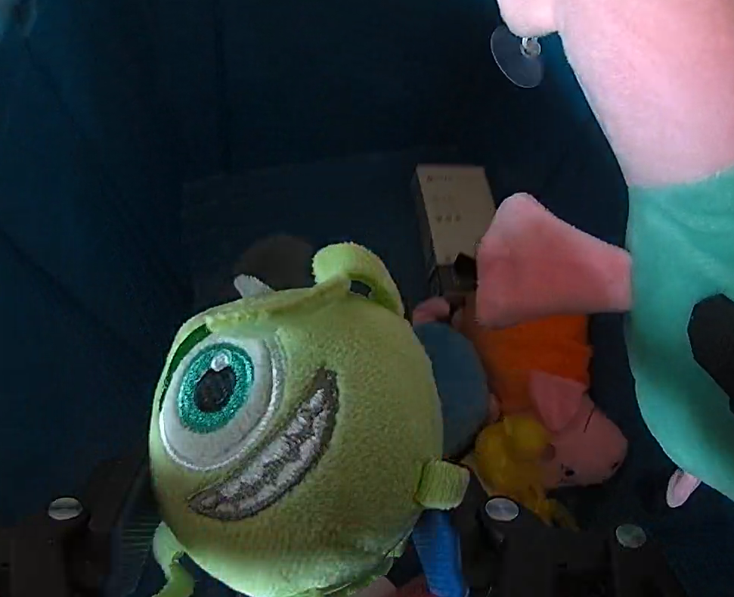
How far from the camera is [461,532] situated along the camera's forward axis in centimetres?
8.1

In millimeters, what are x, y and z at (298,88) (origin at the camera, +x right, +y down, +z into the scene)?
(-50, -169, 345)

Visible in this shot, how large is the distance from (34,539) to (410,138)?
437mm

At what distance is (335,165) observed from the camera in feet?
1.414

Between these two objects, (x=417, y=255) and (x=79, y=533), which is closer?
(x=79, y=533)

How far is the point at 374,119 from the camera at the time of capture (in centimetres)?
40.0

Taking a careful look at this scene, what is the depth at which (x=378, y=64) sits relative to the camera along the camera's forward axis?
343 mm

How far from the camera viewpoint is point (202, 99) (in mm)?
325

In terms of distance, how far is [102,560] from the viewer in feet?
0.208

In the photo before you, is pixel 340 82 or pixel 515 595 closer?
pixel 515 595

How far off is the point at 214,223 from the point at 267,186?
2.39 inches

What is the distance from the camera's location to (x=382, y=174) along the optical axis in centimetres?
43.4

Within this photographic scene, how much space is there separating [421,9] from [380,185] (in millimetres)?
172

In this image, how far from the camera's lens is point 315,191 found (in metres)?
0.419

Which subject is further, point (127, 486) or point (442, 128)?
point (442, 128)

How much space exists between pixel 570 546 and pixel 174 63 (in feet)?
1.146

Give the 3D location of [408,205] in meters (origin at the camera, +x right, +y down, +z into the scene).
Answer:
(0.040, -0.085, 0.425)

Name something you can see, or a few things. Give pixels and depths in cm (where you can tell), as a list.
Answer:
- small pink pig (583,432)
- blue bin (99,182)
- grey box (454,212): 39.7 cm
- clear suction cup (520,50)
